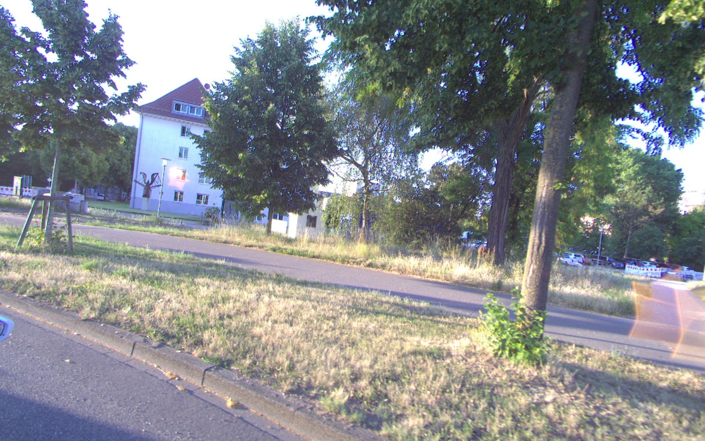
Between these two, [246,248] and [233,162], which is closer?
[246,248]

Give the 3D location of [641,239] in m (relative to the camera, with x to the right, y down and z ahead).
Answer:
(46.12, 1.39, 58.08)

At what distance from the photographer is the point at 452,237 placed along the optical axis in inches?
889

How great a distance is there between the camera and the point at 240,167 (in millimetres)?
16110

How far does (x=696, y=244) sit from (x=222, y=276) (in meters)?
81.9

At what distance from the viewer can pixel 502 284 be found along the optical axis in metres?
10.2

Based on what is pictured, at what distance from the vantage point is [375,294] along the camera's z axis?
303 inches

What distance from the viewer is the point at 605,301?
9348 millimetres

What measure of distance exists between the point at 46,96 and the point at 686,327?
49.0ft

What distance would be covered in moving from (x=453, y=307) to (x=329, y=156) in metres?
9.69

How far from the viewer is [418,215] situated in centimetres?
2307

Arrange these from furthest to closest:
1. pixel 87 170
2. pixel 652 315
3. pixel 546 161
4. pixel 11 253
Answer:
pixel 87 170
pixel 652 315
pixel 11 253
pixel 546 161

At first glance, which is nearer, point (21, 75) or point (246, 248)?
point (21, 75)

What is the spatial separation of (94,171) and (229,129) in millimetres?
54192

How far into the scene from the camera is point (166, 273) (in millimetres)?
7603

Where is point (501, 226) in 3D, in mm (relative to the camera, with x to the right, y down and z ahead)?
(5637, -131, 13843)

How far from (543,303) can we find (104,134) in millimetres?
9656

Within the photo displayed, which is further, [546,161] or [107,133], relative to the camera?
[107,133]

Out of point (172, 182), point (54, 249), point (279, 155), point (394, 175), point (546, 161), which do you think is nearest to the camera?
point (546, 161)

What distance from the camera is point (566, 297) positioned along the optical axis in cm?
959

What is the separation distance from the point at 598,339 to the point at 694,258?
3009 inches

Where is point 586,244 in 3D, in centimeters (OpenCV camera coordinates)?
(3406, 201, 5313)

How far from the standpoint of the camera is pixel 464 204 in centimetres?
2254
